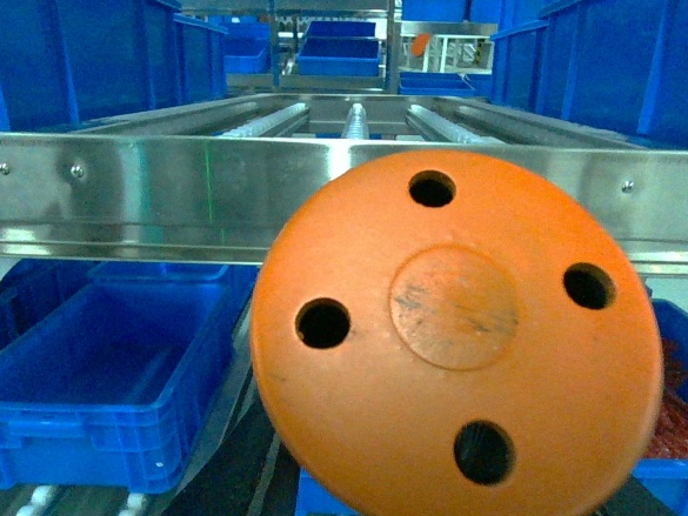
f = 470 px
Operator: Of the spot at pixel column 211, row 503 and the spot at pixel column 21, row 370, is the latter farther from the camera?
Robot: Yes
Operator: For the log: distance between the orange cap @ column 460, row 344 and the spot at pixel column 21, row 370? A rough figure will do.
Robot: Approx. 94 centimetres
Operator: the depth at the spot at pixel column 573, row 95? A rough figure will do.
Robot: Approx. 65 centimetres
Operator: How far is the orange cap @ column 460, row 344 from me, looking through this camera? A rough figure will do.
Robot: Approx. 7 centimetres
Operator: Would you say the spot at pixel column 607, row 15 or the spot at pixel column 215, row 337 is farther from the camera?
Robot: The spot at pixel column 215, row 337
Operator: Let me know the depth of the spot at pixel column 105, row 419. A rough figure will do.
Robot: Approx. 64 centimetres
